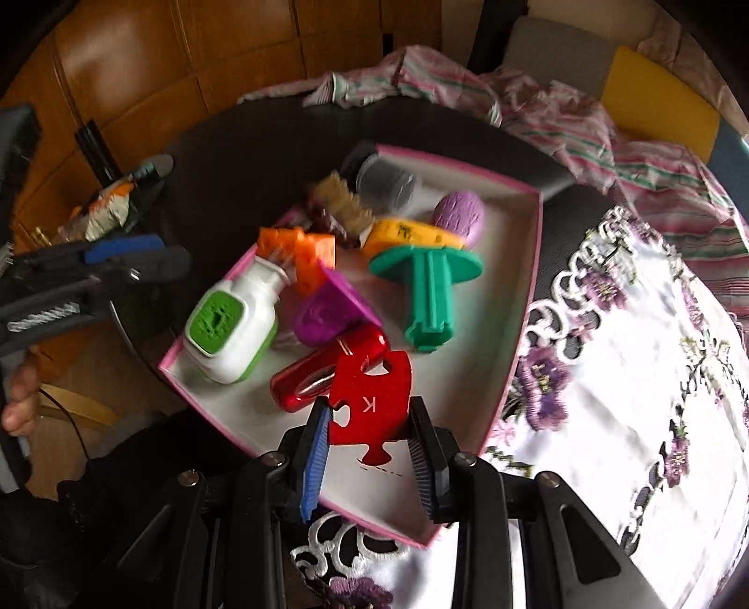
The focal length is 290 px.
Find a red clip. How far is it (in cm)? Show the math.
Position in the image: (295, 388)
Edges: (274, 399), (384, 335)
Size in the image = √((384 − 274)² + (399 − 335)²) = 127 px
Real size ≈ 7.1 cm
Depth = focal length × real size ÷ size in the image = 290 × 7.1 ÷ 127 = 16.2 cm
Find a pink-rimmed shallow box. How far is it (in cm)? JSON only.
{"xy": [461, 381], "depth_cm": 16.9}
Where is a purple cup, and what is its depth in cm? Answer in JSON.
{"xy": [336, 307], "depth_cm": 16.4}
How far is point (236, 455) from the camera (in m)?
0.160
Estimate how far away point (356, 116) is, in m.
0.416
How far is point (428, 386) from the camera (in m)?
0.169
